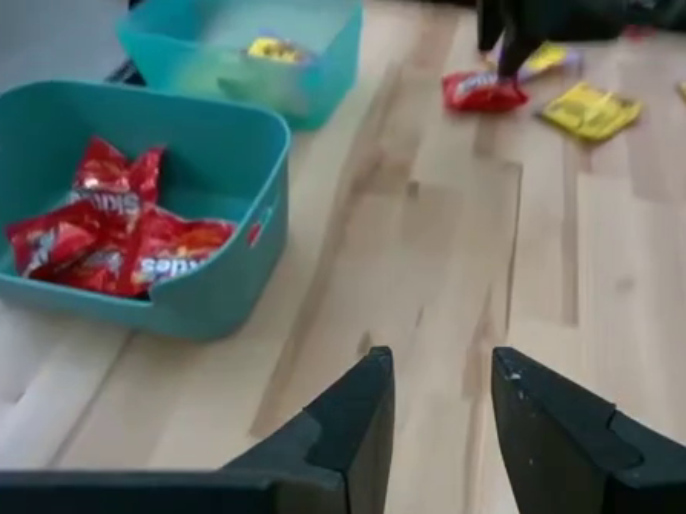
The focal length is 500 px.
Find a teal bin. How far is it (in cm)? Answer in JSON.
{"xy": [195, 56], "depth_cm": 40.1}
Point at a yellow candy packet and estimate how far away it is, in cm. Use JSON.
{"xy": [590, 112], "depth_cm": 44.2}
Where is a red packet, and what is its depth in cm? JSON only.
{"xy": [474, 92], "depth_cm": 44.8}
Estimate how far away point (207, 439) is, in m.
0.263
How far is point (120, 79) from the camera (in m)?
0.449
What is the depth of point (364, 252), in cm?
34.7
